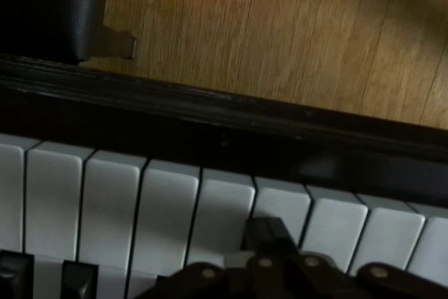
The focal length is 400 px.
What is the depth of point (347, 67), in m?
0.831
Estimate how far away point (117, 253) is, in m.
0.174
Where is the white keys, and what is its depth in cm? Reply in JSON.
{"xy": [109, 212], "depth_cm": 16.8}
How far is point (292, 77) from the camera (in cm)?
84.2
